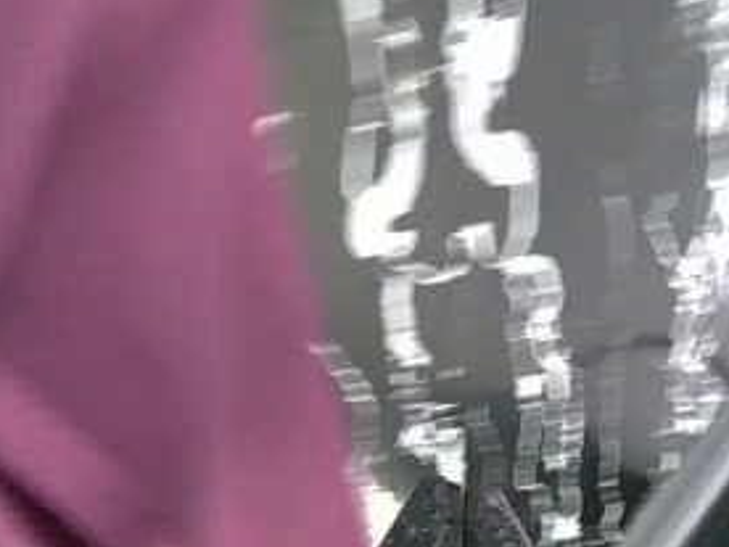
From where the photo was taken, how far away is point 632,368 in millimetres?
342

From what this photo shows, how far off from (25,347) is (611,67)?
191mm

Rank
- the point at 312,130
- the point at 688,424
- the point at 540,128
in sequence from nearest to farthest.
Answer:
the point at 312,130 < the point at 540,128 < the point at 688,424

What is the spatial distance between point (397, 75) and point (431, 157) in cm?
2.2

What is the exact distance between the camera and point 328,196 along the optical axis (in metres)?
0.205

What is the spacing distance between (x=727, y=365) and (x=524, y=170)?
209 mm

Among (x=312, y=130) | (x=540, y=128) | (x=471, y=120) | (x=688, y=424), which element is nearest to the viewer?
(x=312, y=130)

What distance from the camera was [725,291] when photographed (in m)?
0.396

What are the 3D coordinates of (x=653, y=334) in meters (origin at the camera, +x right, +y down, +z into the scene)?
(0.100, 0.021, 0.347)

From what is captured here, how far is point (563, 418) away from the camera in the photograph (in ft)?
1.012

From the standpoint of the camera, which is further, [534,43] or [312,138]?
[534,43]

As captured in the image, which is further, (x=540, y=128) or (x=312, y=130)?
(x=540, y=128)

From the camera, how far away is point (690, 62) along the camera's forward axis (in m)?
0.321

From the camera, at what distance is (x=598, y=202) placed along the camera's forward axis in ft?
0.960

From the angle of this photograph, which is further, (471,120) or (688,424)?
(688,424)

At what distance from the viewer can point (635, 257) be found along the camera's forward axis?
321 millimetres

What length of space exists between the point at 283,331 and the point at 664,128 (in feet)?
0.572

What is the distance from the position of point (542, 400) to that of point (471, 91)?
0.102 meters

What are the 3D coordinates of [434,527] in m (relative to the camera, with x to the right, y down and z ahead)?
(0.008, 0.029, 0.117)

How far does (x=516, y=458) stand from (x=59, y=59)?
196 millimetres

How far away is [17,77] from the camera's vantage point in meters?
0.128

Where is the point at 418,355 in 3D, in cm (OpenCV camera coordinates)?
(1.3, 1.9, 24.1)

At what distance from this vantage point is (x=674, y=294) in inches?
13.94
